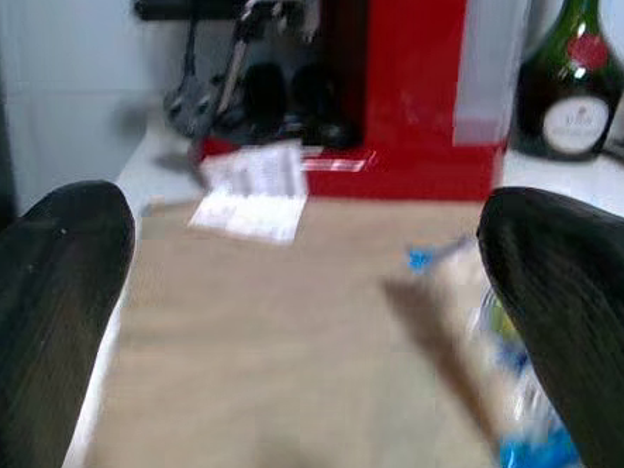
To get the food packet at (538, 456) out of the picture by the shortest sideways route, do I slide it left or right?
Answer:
right
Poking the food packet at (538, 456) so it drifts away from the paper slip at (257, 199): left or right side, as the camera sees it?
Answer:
left
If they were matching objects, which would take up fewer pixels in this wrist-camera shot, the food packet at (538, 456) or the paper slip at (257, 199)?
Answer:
the paper slip
